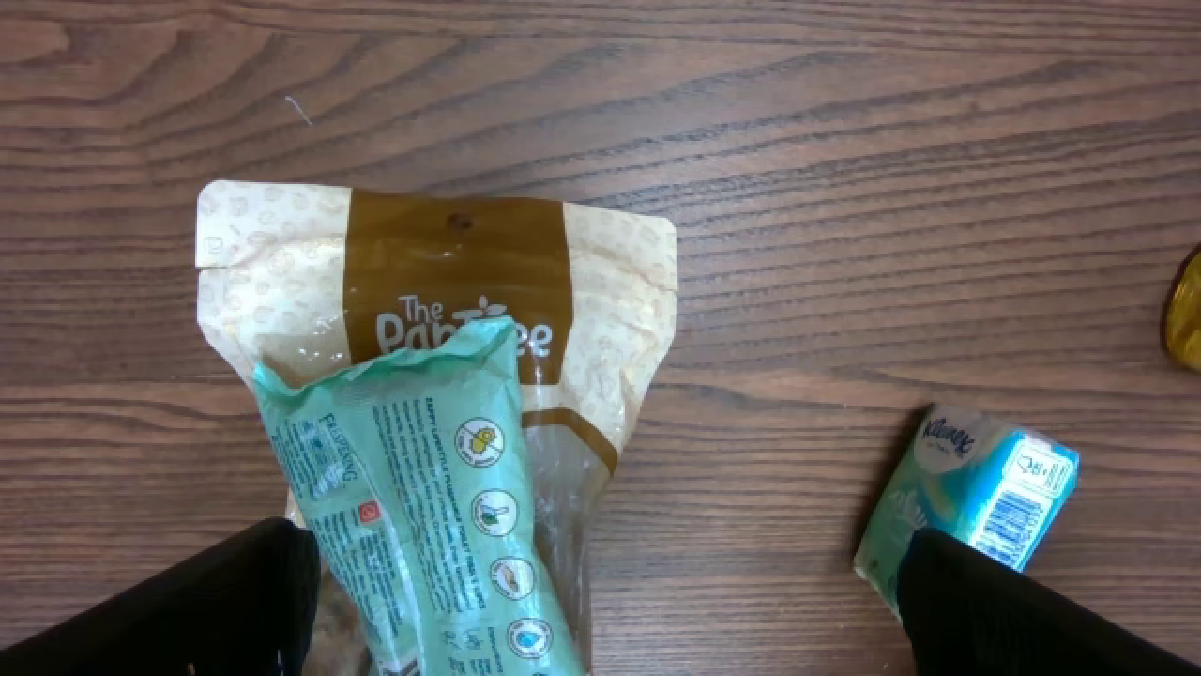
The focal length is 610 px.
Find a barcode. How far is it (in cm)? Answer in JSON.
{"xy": [1006, 536], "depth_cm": 19.1}
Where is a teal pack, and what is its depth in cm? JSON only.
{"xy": [982, 481], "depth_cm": 19.4}
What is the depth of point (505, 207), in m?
0.207
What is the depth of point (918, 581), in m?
0.091
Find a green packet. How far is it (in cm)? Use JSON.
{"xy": [398, 440], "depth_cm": 15.8}
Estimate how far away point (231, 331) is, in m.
0.178
